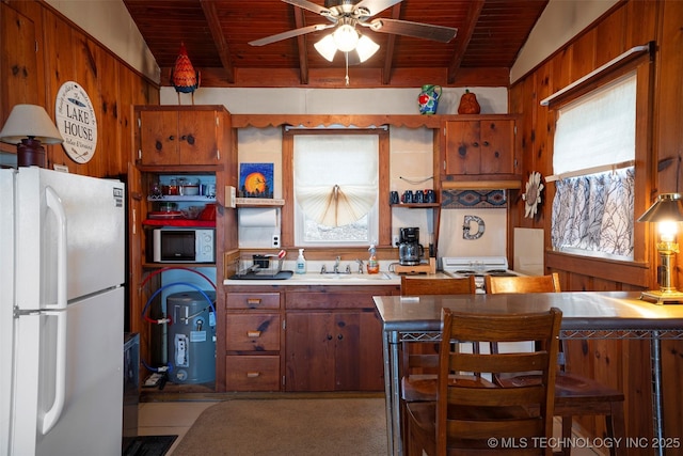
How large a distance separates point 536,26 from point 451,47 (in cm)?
65

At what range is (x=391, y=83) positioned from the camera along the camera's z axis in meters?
3.72

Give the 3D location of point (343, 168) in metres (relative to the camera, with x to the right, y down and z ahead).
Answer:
(0.01, -0.55, 3.74)

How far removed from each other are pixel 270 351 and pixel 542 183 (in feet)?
7.99

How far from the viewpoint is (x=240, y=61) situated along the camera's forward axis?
11.8ft

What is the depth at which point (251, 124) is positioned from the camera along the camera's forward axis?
348cm

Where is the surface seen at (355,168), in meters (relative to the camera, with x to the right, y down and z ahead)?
(0.13, -0.55, 3.75)

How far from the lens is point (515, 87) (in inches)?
143

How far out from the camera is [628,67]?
7.04 feet

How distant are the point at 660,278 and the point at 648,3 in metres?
1.35

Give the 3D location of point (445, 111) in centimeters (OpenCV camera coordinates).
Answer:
(95, -106, 375)

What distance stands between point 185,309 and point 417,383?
2174 mm

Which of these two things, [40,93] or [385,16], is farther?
[385,16]

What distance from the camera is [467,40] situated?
3197 mm

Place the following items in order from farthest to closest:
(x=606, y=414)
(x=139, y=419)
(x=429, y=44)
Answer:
1. (x=429, y=44)
2. (x=139, y=419)
3. (x=606, y=414)

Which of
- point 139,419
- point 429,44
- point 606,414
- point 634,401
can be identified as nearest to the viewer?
point 606,414

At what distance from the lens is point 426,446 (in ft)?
4.73

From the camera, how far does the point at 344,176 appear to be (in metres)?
3.75

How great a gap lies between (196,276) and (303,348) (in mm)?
1207

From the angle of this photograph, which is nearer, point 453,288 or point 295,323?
point 453,288

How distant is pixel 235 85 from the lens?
12.1 feet

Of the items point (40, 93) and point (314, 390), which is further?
point (314, 390)

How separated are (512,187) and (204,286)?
9.20 feet
